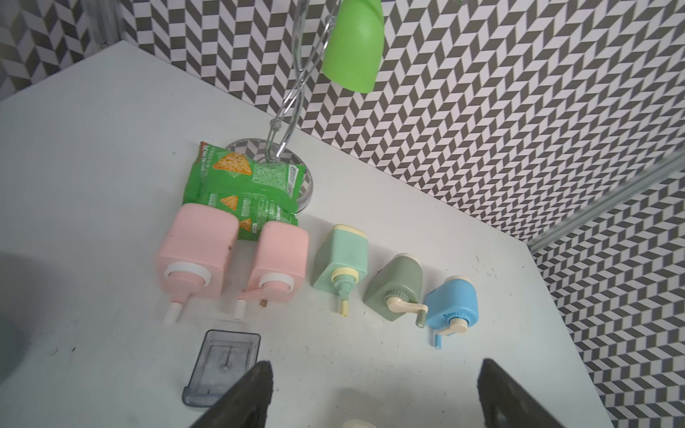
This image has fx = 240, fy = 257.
**Tell me if pixel (518, 85) is beyond 30cm from the camera.**
yep

**please estimate depth for pixel (406, 56)
I need it in cm.**
45.2cm

**Find the depth of pixel (284, 61). I need it in cm.**
45.4cm

